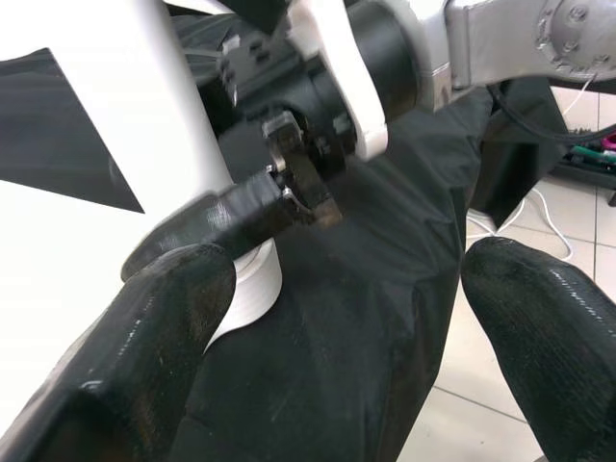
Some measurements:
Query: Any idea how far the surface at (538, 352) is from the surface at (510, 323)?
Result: 10 millimeters
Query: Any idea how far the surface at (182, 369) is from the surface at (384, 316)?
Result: 132 millimeters
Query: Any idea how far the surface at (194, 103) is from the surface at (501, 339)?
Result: 113 millimeters
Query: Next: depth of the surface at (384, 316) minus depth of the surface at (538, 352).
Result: 117 millimeters
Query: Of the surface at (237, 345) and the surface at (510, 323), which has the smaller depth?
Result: The surface at (510, 323)
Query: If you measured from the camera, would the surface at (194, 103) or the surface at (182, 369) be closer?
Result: The surface at (182, 369)
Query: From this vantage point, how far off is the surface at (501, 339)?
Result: 84 millimeters
